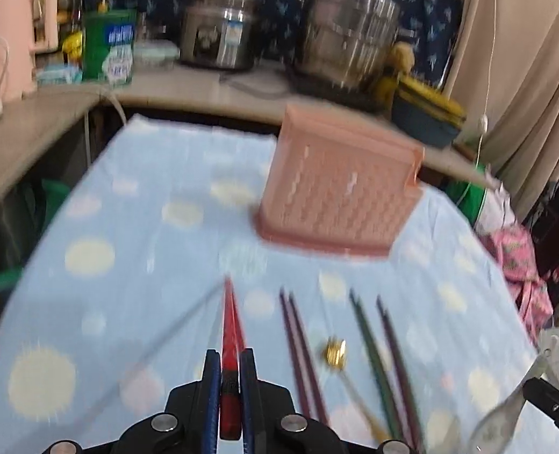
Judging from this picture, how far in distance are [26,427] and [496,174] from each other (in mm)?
1700

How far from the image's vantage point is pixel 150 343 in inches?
9.46

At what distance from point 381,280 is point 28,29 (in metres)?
0.757

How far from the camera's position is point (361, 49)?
795 mm

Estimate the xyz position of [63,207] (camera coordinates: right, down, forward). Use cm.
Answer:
(-25.4, -3.2, 33.3)

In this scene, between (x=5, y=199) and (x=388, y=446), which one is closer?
(x=388, y=446)

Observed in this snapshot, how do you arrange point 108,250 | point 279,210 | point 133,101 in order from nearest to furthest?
1. point 108,250
2. point 279,210
3. point 133,101

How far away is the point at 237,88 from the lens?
789 mm

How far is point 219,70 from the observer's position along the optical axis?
887 millimetres

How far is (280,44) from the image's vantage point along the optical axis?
3.719 feet

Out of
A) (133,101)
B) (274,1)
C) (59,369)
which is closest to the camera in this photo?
(59,369)

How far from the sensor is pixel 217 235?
360 mm

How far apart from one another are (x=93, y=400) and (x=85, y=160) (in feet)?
2.092

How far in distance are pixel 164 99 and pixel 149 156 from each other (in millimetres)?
251

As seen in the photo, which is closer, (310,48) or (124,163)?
(124,163)

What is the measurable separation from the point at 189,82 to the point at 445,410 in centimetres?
83.0

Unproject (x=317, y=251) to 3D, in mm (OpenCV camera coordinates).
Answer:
(45, 28, 388)

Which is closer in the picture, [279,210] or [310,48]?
[279,210]

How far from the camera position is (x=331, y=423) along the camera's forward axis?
23.1 centimetres

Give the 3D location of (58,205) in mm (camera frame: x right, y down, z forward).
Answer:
(-483, -63, 617)

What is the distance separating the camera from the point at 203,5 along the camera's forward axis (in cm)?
76.9

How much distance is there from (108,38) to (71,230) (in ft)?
1.682

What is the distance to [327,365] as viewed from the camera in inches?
10.80
